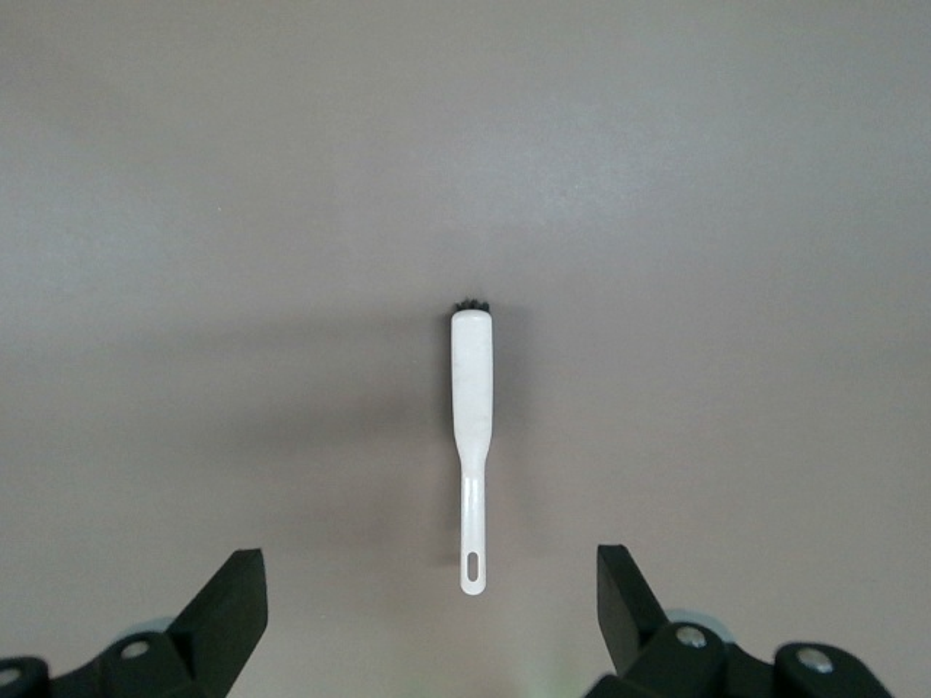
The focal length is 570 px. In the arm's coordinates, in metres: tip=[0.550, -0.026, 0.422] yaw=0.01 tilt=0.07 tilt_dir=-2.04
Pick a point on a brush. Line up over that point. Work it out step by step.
Brush: pixel (473, 356)
Where the gripper would land: (467, 342)
Offset right in the image ≈ 0.006 m
Offset up in the image ≈ -0.013 m
Image right, in the arm's axes = (cos(yaw), sin(yaw)) = (cos(0.01), sin(0.01)) = (1.000, 0.010)
Image up, in the arm's axes = (-sin(yaw), cos(yaw)) = (-0.010, 1.000)
Move = offset right × image right + offset up × image up = 0.006 × (1.000, 0.010) + (-0.013) × (-0.010, 1.000) = (0.006, -0.013) m
Target = tip + move = (0.550, -0.026) + (0.006, -0.013) = (0.556, -0.039) m
Length of the move = √(0.006² + (-0.013)²) = 0.014 m
Already lined up (within 0.02 m)? 0.014 < 0.02, so yes
